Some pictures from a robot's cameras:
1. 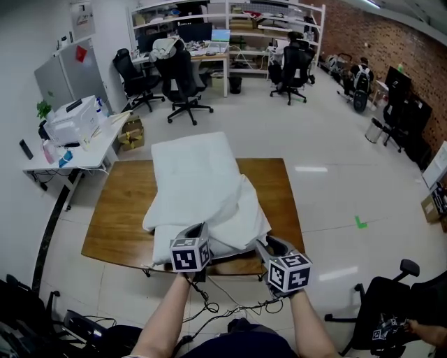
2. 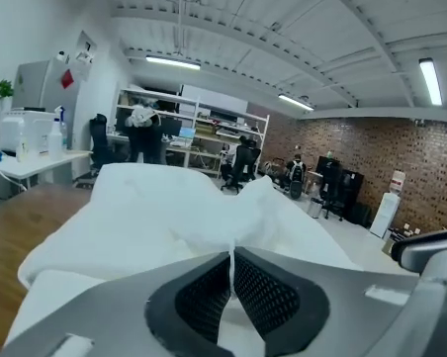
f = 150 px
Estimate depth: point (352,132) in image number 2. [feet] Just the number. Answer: 9.7
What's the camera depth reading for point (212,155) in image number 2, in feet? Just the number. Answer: 11.9
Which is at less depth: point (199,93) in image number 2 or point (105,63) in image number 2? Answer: point (105,63) in image number 2
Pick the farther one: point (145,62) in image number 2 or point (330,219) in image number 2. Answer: point (145,62) in image number 2
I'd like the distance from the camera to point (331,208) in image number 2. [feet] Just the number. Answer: 9.4
